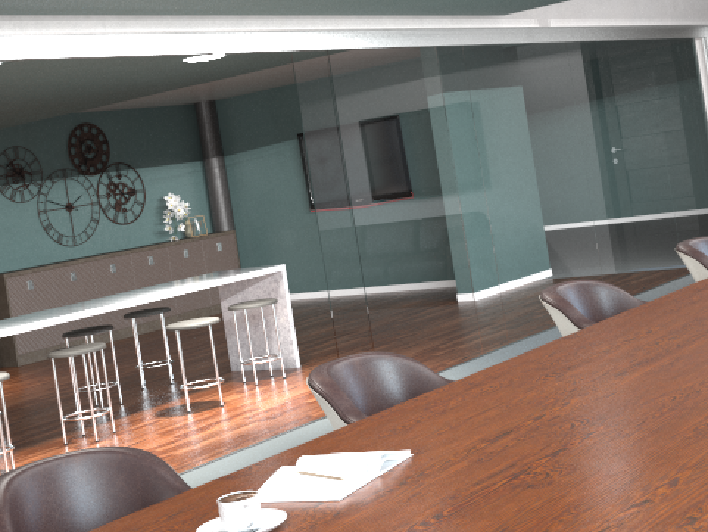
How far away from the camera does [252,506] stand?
2.08 meters

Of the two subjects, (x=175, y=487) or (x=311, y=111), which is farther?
(x=311, y=111)

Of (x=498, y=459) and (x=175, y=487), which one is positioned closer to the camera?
(x=498, y=459)

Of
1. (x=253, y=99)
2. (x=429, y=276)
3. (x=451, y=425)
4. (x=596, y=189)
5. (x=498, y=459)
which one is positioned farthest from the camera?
(x=253, y=99)

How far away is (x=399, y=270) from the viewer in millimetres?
6953

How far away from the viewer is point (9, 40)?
199 inches

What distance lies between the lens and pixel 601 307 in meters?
4.45

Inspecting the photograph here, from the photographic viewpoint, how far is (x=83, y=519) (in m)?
2.71

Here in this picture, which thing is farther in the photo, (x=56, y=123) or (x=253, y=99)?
(x=253, y=99)

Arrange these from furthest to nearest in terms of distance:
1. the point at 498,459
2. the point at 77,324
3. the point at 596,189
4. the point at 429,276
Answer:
the point at 77,324 > the point at 596,189 > the point at 429,276 > the point at 498,459

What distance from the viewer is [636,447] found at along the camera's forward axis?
2.26m

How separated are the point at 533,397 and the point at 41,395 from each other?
23.5ft

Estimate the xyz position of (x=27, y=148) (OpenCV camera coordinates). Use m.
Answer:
(-3.08, -1.11, 12.32)

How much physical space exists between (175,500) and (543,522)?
31.0 inches

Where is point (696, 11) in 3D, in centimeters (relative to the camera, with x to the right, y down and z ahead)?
(271, -201, 1013)

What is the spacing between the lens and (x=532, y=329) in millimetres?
7957

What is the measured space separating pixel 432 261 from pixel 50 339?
18.7 ft

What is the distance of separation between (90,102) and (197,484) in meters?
4.57

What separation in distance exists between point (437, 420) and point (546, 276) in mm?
5498

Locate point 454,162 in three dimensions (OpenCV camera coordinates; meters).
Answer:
(0.57, -0.59, 7.44)

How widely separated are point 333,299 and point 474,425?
12.8 feet

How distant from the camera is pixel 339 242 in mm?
6592

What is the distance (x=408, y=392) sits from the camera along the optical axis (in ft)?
11.5
